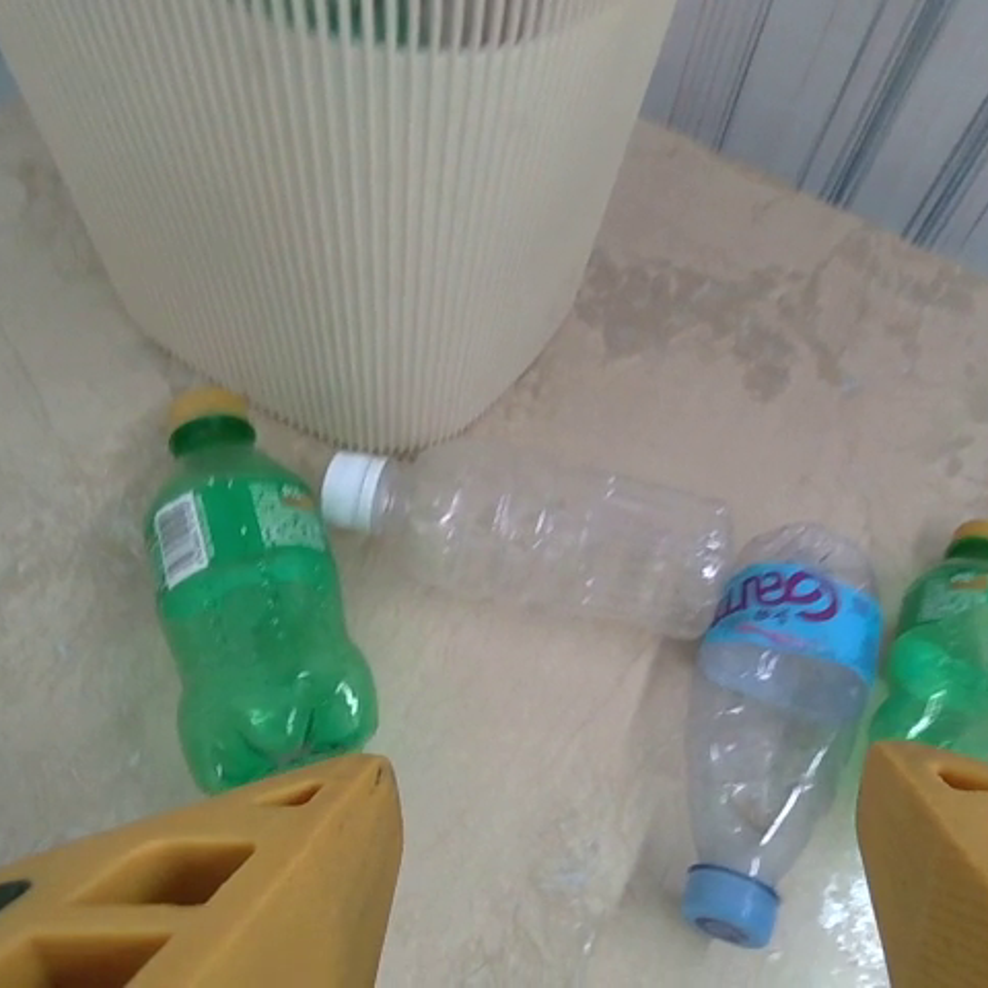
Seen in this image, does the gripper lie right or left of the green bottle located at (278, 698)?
right
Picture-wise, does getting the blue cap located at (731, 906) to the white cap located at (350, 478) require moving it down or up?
up
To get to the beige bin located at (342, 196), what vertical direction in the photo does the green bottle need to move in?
up
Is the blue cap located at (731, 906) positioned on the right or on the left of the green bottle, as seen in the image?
right
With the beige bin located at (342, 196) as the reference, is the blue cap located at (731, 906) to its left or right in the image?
right
